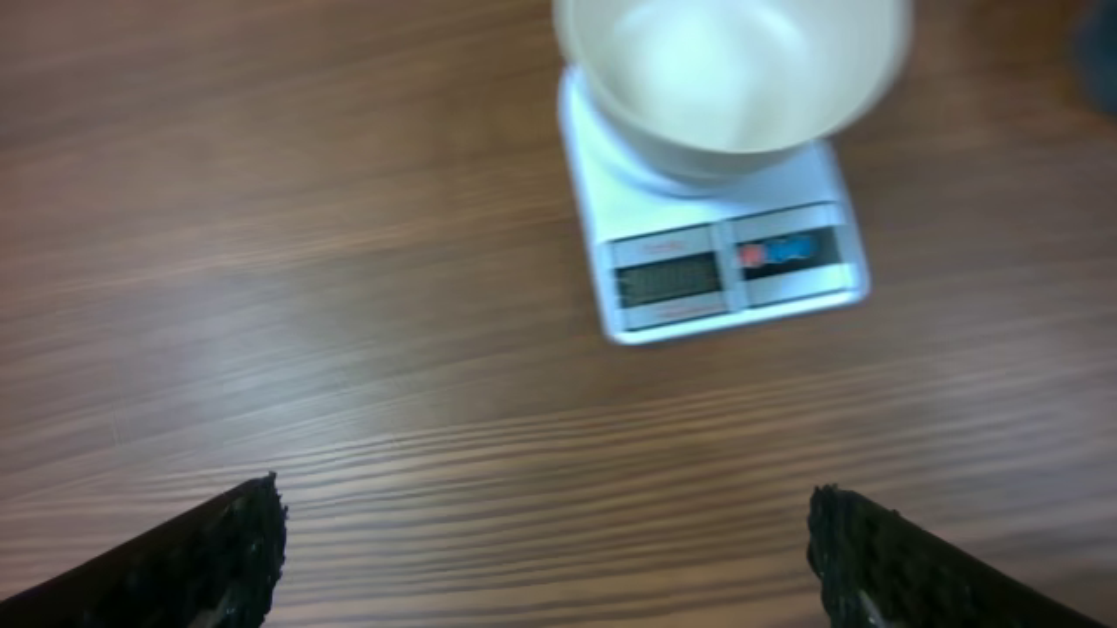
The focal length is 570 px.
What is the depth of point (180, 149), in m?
0.39
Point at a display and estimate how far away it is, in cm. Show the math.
Pixel: (681, 278)
Endpoints: (620, 289), (718, 271)
Size in the image = √((718 − 620)² + (289 − 271)²) = 100 px
Physical size ≈ 5.9 cm
Distance from the camera = focal length × physical size / size in the image = 570 × 5.9 / 100 = 33.6 cm
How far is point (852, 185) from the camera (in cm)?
36.3
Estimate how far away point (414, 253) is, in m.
0.36
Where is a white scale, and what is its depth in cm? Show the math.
Pixel: (735, 255)
Endpoints: (579, 212), (834, 161)
Size in the image = √((834 − 579)² + (212 − 161)²) = 260 px
Physical size ≈ 15.8 cm
Distance from the camera = focal length × physical size / size in the image = 570 × 15.8 / 260 = 34.6 cm
